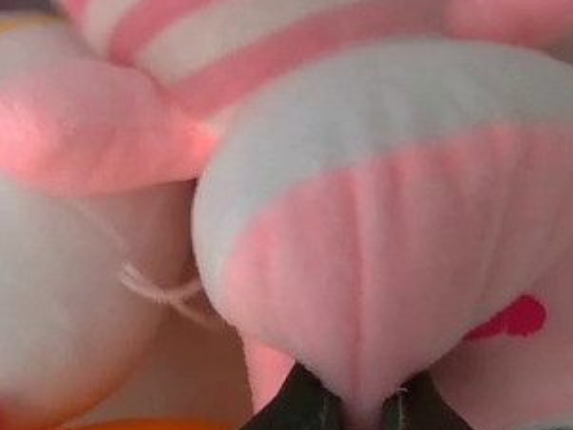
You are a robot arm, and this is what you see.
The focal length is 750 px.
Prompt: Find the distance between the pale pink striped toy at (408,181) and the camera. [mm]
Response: 112 mm

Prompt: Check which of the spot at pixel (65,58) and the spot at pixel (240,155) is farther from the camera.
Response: the spot at pixel (65,58)

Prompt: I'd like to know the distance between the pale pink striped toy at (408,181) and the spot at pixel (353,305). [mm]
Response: 20 mm

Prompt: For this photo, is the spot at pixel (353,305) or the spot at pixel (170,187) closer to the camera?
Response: the spot at pixel (353,305)

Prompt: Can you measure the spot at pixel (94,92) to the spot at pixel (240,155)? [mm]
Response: 36 mm

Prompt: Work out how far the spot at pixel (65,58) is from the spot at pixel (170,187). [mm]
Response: 35 mm

